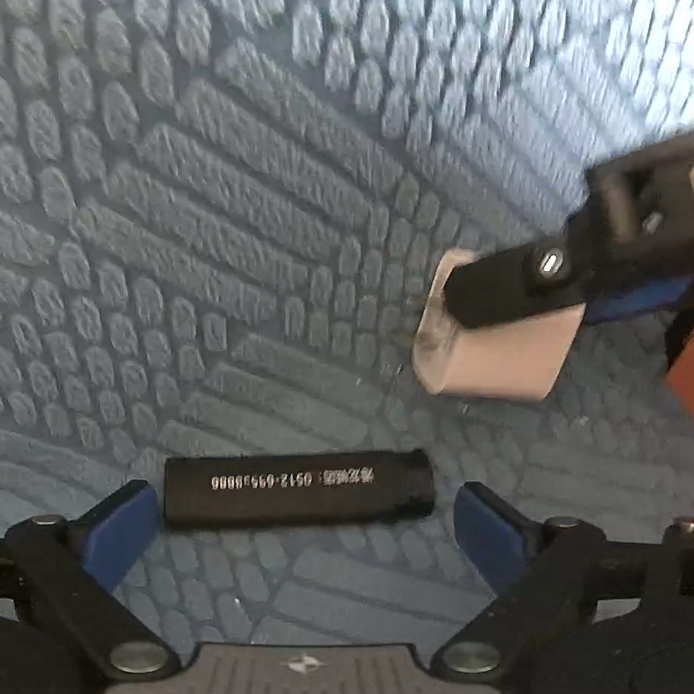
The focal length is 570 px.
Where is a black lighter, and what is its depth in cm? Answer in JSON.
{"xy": [297, 488], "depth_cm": 14.3}
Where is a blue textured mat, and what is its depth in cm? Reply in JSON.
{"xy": [82, 225], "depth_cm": 9.8}
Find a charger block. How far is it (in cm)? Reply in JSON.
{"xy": [496, 354], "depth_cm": 14.6}
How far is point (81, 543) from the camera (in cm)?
9.4
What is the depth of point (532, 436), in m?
0.171
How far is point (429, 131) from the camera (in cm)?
11.6
